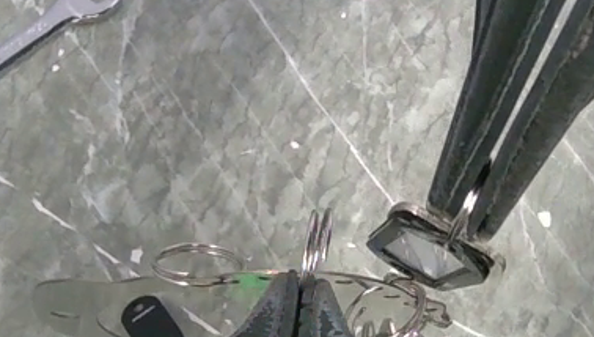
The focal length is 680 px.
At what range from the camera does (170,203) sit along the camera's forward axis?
0.381 metres

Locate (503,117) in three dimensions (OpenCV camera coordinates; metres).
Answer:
(0.032, -0.008, 0.105)

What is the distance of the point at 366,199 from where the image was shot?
399 mm

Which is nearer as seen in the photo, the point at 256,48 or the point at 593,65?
the point at 593,65

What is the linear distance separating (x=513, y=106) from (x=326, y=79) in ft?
1.071

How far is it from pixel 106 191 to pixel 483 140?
0.993 feet

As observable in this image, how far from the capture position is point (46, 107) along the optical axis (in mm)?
392

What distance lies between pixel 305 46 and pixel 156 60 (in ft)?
0.302

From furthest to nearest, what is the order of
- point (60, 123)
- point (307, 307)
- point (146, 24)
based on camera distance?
point (146, 24) → point (60, 123) → point (307, 307)

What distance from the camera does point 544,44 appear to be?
0.097 meters

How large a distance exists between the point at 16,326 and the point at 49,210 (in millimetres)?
63

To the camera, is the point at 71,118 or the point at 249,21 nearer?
the point at 71,118

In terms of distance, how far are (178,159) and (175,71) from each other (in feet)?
0.186

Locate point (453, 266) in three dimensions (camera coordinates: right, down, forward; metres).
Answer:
(0.031, 0.019, 0.130)

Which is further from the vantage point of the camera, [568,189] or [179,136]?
[568,189]

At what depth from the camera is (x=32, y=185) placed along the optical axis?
37.3 centimetres

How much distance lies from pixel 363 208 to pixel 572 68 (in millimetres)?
303

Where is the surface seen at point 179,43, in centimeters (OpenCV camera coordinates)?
(-7.0, -7.5, 42.0)

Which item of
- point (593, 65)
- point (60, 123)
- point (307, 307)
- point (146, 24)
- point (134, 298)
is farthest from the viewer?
point (146, 24)

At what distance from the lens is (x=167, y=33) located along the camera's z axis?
422 mm

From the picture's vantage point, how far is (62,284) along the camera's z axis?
0.356 m

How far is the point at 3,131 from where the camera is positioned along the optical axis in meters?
0.382

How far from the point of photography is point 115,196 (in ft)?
1.240
